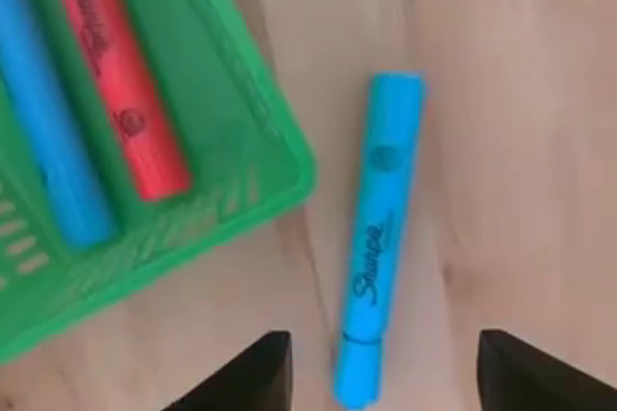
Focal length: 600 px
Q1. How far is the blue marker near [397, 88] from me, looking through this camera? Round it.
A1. 20 centimetres.

